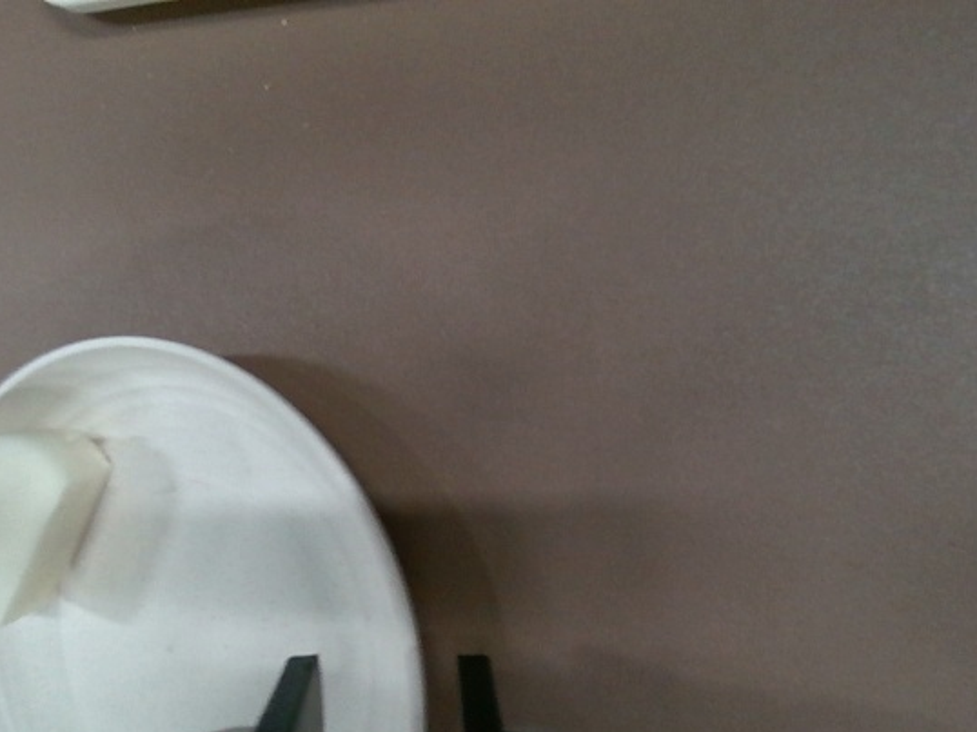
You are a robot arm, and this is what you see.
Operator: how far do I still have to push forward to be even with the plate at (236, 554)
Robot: 3.4cm
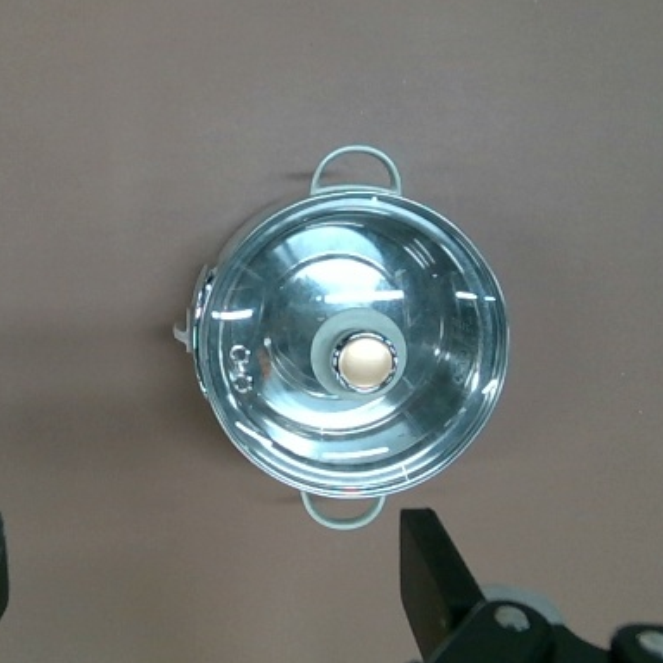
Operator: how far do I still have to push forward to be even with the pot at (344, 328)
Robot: 31.0cm
